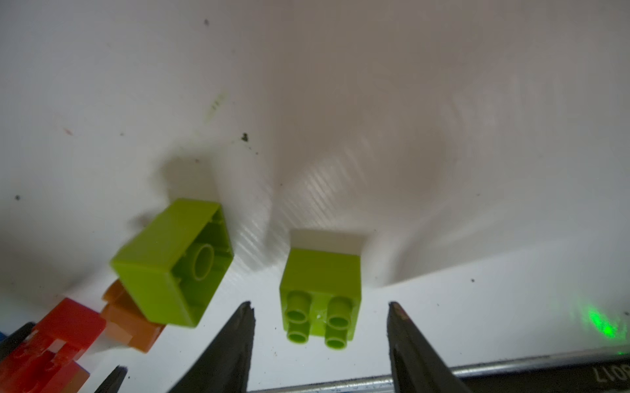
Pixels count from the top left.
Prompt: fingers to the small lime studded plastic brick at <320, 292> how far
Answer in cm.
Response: 1.8 cm

